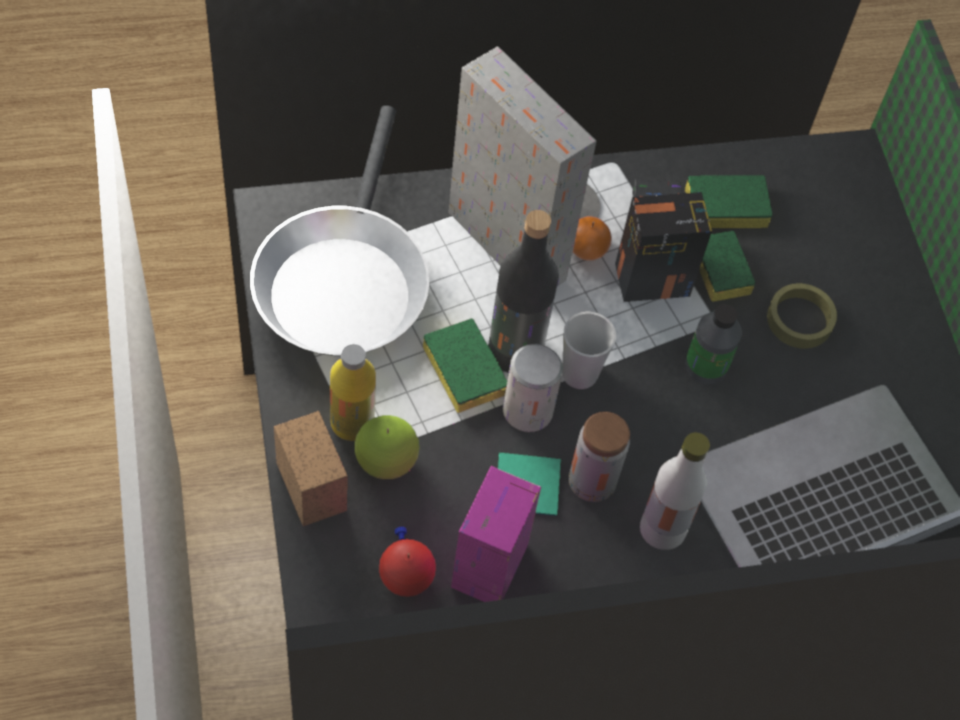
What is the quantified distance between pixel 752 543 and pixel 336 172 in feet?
3.21

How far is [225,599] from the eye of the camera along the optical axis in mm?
2893

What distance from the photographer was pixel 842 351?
7.336ft

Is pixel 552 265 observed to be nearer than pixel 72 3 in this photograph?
Yes

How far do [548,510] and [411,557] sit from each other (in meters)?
0.21

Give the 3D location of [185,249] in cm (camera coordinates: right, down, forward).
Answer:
(-59.6, -22.4, 327.3)

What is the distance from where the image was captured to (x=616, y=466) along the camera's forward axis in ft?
6.59

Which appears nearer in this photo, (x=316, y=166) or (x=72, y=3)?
(x=316, y=166)

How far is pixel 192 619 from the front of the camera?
2.82m

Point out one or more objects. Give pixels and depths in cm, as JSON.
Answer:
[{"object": "jar", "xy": [599, 456], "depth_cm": 198.5}]

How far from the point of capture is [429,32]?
7.823 ft

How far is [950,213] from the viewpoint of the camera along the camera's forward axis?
7.307 feet

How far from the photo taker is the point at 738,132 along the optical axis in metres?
2.73

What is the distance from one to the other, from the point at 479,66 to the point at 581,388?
0.45m

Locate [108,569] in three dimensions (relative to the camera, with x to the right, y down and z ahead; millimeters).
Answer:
(-668, 376, 2906)

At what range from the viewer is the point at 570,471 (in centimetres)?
208.2

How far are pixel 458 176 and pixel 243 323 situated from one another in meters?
0.88

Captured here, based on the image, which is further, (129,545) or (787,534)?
(787,534)
